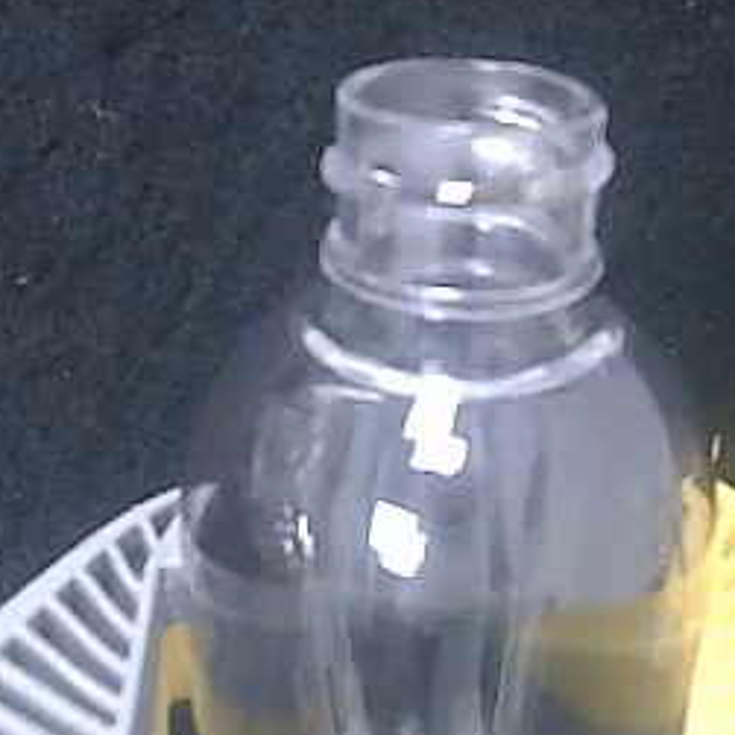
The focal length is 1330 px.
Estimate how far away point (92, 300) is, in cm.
18.3
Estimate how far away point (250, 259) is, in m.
0.186
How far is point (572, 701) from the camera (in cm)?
10.2
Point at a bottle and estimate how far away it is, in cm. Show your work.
Location: (452, 490)
Opposite edges: (185, 559), (704, 559)
Size in the image = 704 - 185 = 519 px
Actual size ~ 4.2 cm
Distance from the camera = focal length * actual size / size in the image = 1330 * 4.2 / 519 = 10.8 cm
